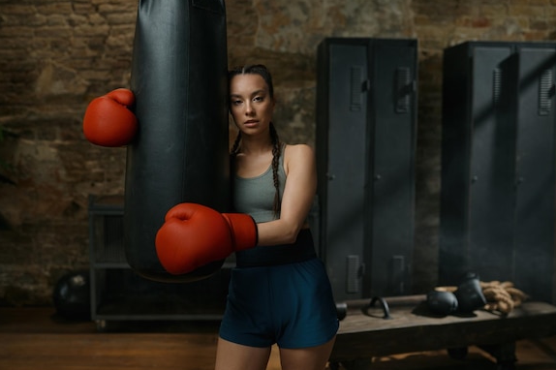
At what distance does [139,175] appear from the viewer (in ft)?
4.42

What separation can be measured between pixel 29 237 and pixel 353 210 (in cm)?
242

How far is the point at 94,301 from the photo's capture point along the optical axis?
361cm

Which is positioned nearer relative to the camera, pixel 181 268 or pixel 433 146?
pixel 181 268

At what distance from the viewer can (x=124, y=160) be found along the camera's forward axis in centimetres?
414

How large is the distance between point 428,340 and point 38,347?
228 cm

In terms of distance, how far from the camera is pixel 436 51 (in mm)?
4264

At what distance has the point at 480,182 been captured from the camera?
12.8ft

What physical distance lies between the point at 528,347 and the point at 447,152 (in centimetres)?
149

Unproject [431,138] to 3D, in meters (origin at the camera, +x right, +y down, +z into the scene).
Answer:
(1.18, -0.35, 4.30)

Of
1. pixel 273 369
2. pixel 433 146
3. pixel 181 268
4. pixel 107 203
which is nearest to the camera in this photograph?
pixel 181 268

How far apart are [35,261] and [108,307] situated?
0.88m

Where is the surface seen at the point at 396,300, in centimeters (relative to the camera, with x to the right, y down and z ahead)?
(65, 63, 305)

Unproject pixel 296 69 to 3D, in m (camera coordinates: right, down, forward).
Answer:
(0.14, -0.87, 4.19)

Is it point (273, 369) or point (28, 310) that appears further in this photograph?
point (28, 310)

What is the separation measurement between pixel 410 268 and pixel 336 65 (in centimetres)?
153

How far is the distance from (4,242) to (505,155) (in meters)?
3.69

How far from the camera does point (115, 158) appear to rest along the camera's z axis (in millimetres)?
4154

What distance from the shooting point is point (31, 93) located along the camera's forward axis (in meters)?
4.11

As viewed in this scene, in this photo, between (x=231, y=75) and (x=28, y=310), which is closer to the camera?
(x=231, y=75)

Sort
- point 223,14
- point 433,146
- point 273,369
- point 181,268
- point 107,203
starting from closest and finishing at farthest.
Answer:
point 181,268 → point 223,14 → point 273,369 → point 107,203 → point 433,146

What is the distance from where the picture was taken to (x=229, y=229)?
1.23 m

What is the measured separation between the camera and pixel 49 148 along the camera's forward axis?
413 cm
